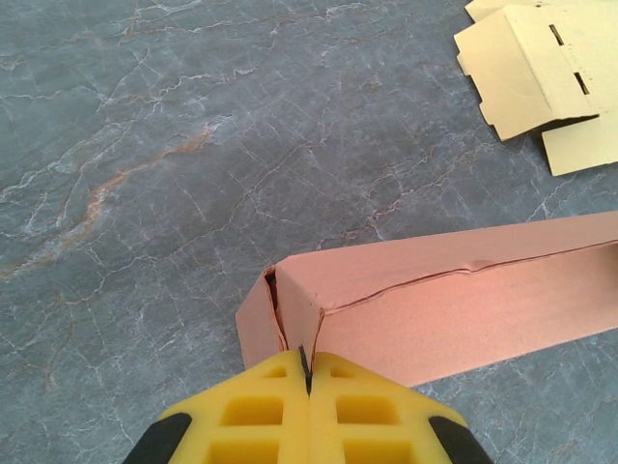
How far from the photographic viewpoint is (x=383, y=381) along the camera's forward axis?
0.07m

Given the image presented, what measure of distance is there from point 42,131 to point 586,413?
1.173ft

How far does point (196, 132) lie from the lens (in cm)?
22.7

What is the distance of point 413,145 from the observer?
0.870 ft

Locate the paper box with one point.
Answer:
(454,300)

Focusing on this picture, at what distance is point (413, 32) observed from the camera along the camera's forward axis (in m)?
0.30

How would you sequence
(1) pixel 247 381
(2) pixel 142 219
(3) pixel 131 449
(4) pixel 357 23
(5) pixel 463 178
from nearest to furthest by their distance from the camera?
1. (1) pixel 247 381
2. (3) pixel 131 449
3. (2) pixel 142 219
4. (5) pixel 463 178
5. (4) pixel 357 23

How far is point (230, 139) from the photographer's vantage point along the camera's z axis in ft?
0.76

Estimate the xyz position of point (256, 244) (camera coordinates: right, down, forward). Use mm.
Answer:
(-27, 6, 214)

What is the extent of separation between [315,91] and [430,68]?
102 millimetres

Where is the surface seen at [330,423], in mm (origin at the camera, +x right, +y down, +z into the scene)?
(4, 31, 61)

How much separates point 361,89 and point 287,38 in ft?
0.21

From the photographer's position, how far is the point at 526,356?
0.766ft

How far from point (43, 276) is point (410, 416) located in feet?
0.61

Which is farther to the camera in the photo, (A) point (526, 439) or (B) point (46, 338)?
(A) point (526, 439)

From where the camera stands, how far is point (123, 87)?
225 mm

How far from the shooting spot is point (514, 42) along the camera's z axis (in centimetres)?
28.3

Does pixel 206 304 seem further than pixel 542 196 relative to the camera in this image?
No
